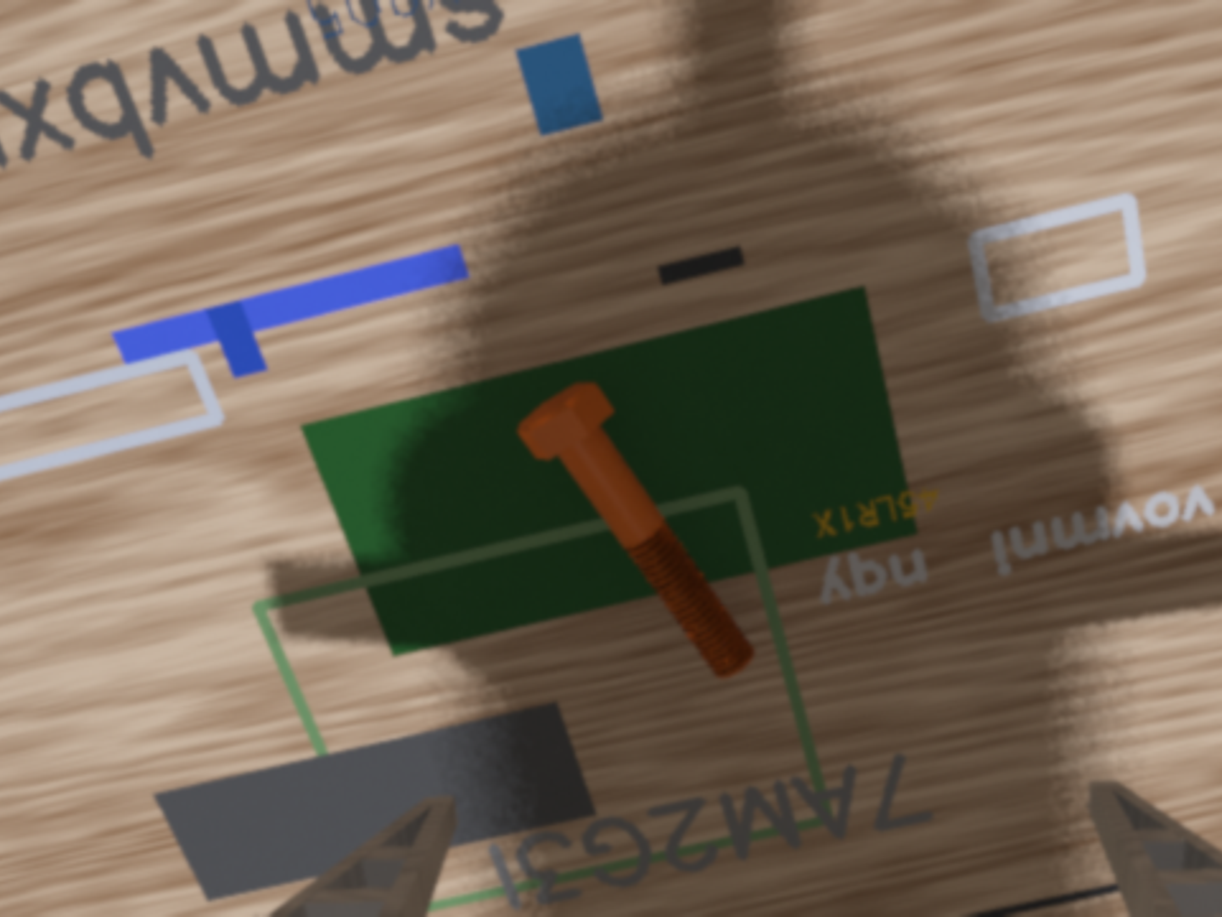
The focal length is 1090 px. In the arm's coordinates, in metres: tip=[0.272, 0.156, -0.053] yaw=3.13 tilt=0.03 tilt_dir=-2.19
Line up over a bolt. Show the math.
Bolt: at (635, 520)
Going straight down, the gripper lands at: (764, 664)
Error right in the image ≈ -0.019 m
Error up in the image ≈ 0.032 m
Image right, in the arm's axes = (cos(yaw), sin(yaw)) = (cos(3.13), sin(3.13)) = (-1.000, 0.012)
Image up, in the arm's axes = (-sin(yaw), cos(yaw)) = (-0.012, -1.000)
Move = error right × image right + error up × image up = -0.019 × (-1.000, 0.012) + 0.032 × (-0.012, -1.000) = (0.019, -0.032) m
Goal = tip + move = (0.272, 0.156) + (0.019, -0.032) = (0.291, 0.124) m
Length of the move = √(0.019² + (-0.032)²) = 0.037 m
Already lined up (within 0.02 m)? 0.037 ≥ 0.02, so no
